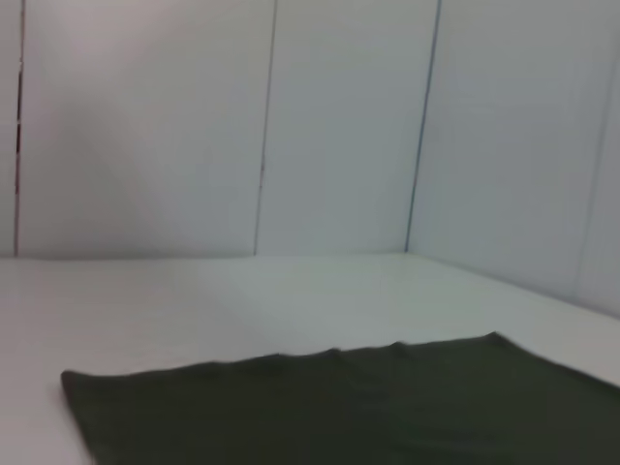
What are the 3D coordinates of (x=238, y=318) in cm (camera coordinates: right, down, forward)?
(-7.9, 10.1, 72.5)

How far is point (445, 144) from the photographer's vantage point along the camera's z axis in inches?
47.79

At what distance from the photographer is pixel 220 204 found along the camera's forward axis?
103.7 centimetres

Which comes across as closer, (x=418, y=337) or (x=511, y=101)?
(x=418, y=337)

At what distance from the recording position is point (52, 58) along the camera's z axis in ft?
2.833

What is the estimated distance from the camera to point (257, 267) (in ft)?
3.282

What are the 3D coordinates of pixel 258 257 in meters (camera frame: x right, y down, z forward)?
(-0.083, 0.038, 1.091)

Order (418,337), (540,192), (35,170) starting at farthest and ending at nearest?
(540,192), (35,170), (418,337)

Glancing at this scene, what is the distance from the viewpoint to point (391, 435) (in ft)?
1.534

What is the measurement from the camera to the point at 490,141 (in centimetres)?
112.6

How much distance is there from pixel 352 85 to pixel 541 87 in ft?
1.104

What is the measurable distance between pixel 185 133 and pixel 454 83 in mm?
558

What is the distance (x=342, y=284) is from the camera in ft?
3.121

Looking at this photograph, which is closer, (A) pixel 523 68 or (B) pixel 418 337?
(B) pixel 418 337

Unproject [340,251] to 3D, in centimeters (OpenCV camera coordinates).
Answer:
(7.6, 3.0, 119.5)

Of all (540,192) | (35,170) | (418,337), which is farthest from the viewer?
(540,192)

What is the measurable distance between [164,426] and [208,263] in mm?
565

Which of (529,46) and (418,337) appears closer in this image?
(418,337)

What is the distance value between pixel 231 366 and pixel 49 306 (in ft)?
0.863

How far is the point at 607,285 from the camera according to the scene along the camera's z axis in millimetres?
951

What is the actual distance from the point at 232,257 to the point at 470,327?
45.1cm

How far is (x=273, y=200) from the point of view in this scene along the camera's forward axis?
1.092 m

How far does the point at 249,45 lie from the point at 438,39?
1.414 ft
